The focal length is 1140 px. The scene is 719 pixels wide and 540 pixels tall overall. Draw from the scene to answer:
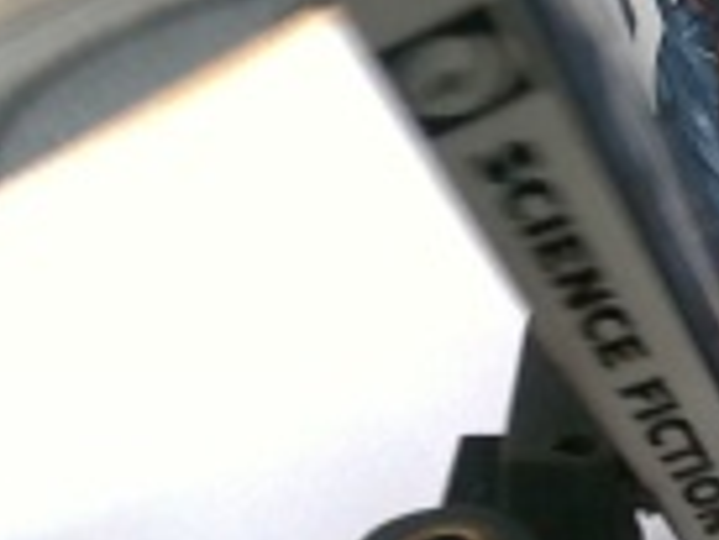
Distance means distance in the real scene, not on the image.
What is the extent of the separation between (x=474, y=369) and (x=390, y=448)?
0.036m

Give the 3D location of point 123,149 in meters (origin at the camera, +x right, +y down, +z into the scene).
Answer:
(-0.083, -0.043, 0.467)

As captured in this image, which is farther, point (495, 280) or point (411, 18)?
point (495, 280)

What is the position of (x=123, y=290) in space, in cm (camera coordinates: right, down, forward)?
(-7.4, 0.8, 40.8)

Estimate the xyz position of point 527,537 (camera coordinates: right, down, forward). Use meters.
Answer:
(0.011, 0.018, 0.076)

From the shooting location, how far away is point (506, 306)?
0.364 metres

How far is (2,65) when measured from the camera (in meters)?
1.863

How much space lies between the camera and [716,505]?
8.2 centimetres

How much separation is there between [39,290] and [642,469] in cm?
35.8

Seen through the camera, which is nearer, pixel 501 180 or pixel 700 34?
pixel 501 180

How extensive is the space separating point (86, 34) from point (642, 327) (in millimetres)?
1887

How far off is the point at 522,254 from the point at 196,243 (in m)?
0.354

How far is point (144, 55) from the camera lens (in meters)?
1.820

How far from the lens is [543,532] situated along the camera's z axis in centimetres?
8.2

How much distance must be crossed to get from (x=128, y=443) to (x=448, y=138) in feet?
0.979

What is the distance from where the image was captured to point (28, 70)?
183.6cm

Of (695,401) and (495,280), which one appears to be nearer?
(695,401)

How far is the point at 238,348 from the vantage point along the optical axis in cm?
37.6

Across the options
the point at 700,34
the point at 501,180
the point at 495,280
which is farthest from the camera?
the point at 495,280

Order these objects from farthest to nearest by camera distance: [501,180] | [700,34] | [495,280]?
[495,280], [700,34], [501,180]

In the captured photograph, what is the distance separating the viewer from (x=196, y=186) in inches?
17.41

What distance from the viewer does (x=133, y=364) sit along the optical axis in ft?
1.250
